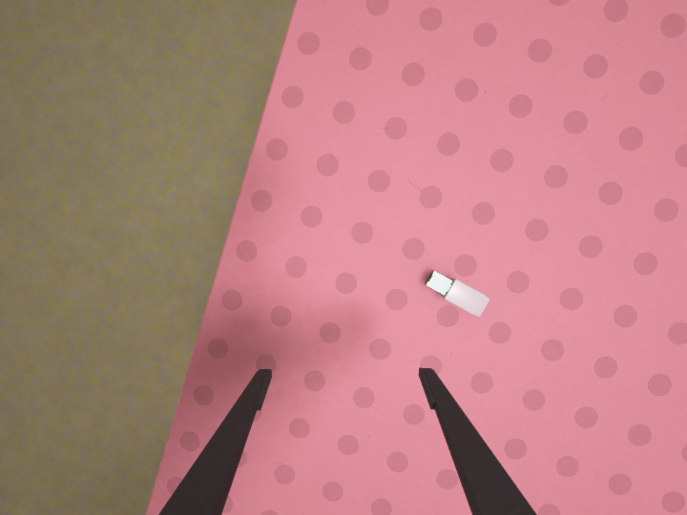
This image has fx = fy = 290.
What distance separates the plug seen at (458, 293) from the camera?
7.9 inches
What distance separates the surface at (470, 75) from the camera?
8.1 inches
What distance separates the surface at (660, 168) from the camera?
8.0 inches
What distance separates the surface at (427, 157) from the camera?
8.3 inches
What distance separates the surface at (412, 172) from the camera?
8.3 inches
What distance separates the surface at (8, 372) from the camera?
46.1 inches
Is the surface at (52, 261) farther from the camera than the surface at (549, 414), or is it the other way around?
the surface at (52, 261)
